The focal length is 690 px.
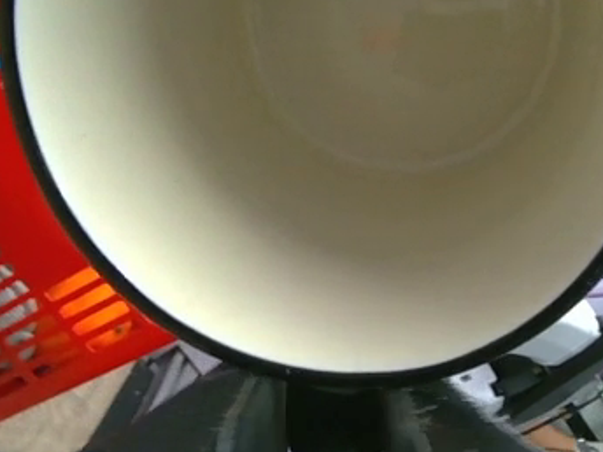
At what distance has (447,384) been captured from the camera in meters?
0.10

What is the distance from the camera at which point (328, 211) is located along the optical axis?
5.46 inches

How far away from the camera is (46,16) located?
10.8cm

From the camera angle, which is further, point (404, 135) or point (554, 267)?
point (404, 135)

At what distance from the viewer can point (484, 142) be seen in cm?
13.4

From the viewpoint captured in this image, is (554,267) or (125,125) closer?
(554,267)

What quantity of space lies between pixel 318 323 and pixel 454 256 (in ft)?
0.09

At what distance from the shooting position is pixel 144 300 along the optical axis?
0.11 m

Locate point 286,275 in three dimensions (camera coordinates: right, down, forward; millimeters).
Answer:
(-2, 9, 125)

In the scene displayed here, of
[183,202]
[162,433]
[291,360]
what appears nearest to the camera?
[162,433]

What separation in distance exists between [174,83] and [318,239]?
4.1 cm

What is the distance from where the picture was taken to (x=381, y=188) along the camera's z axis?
0.465 ft

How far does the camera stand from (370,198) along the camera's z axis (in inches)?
5.52

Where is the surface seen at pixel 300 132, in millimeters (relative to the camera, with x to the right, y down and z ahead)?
(0, -20, 146)

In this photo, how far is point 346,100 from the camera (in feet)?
0.47

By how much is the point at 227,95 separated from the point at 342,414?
0.219 ft

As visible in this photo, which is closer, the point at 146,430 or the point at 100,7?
the point at 146,430

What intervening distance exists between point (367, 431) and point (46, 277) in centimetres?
39.8

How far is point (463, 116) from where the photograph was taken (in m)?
0.14

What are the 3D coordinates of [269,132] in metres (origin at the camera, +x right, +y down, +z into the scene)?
(-0.007, -0.020, 0.145)

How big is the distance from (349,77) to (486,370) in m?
0.47

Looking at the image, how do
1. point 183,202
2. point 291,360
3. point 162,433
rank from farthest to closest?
1. point 183,202
2. point 291,360
3. point 162,433
